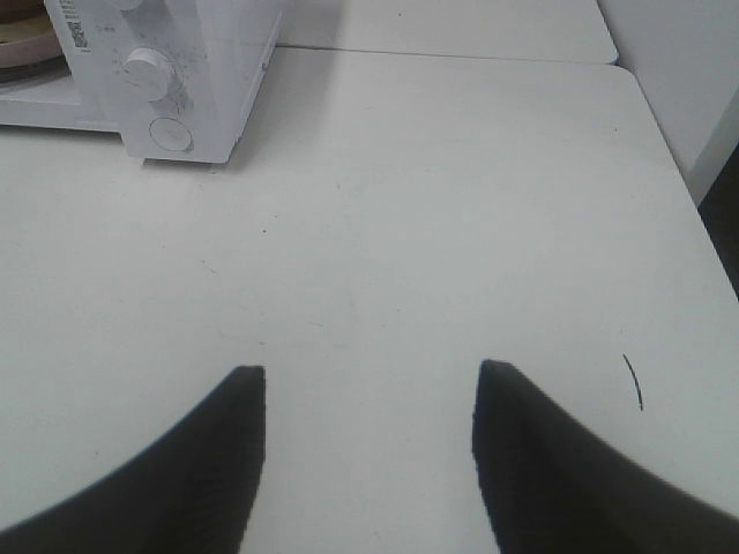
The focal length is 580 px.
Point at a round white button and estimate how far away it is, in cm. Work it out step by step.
Pixel: (170, 133)
Endpoints: (150, 134), (191, 134)
Size in the image = 191 - 150 = 41 px
True size ≈ 3.6 cm
Depth = focal length * true size / size in the image = 580 * 3.6 / 41 = 50.9 cm
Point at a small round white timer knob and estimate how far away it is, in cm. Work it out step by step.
Pixel: (150, 74)
Endpoints: (133, 90), (166, 57)
Size in the image = sqrt((166 - 133)^2 + (90 - 57)^2) = 47 px
True size ≈ 3.7 cm
Depth = focal length * true size / size in the image = 580 * 3.7 / 47 = 45.7 cm
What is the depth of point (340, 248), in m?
0.486
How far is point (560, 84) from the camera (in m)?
0.660
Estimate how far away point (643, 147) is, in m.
0.586
